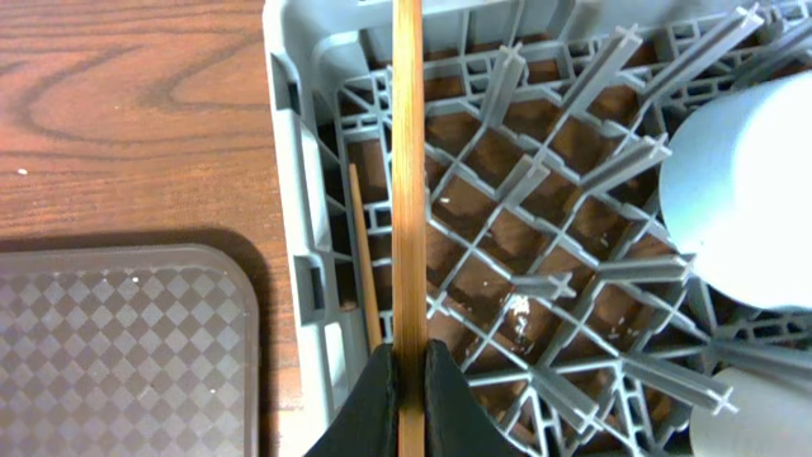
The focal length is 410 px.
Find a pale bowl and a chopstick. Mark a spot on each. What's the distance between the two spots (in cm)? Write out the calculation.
Pale bowl: pixel (742, 191), depth ≈ 17.4 cm
Chopstick: pixel (406, 179), depth ≈ 8.9 cm
Gap across the image ≈ 14.4 cm
Depth gap = 17.4 - 8.9 = 8.5 cm
Straight-line distance = √(gap across the image² + depth gap²) = √(14.4² + 8.5²) = 16.7 cm
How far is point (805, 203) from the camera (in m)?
0.164
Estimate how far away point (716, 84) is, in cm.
25.5
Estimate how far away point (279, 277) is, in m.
0.275
